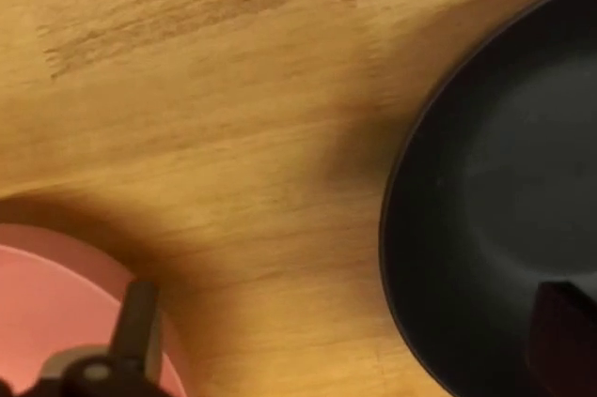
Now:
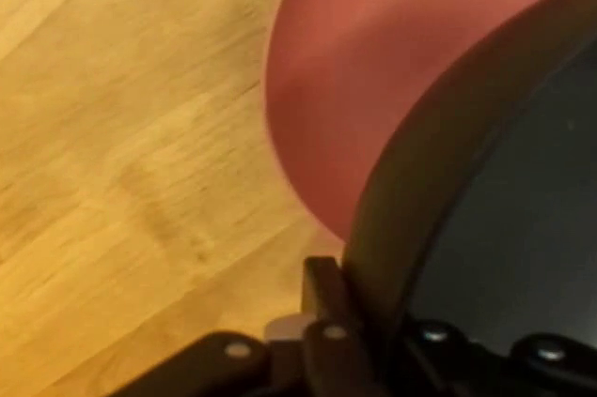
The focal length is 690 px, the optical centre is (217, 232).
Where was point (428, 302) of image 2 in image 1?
moved
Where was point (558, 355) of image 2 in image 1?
on the gripper
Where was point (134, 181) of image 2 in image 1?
out of view
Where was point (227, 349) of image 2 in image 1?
on the gripper
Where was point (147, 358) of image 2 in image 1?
out of view
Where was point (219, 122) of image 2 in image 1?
out of view
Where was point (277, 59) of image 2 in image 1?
out of view
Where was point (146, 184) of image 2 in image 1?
out of view
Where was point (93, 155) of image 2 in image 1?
out of view
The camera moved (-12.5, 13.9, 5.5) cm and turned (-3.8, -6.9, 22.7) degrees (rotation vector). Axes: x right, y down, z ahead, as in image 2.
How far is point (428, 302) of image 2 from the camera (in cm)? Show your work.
In image 1: it moved, so can't triangulate
Depth by eye ≈ 18.5 cm
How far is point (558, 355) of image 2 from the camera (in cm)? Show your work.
In image 1: it moves with the camera, so can't triangulate
Depth by eye ≈ 11.8 cm
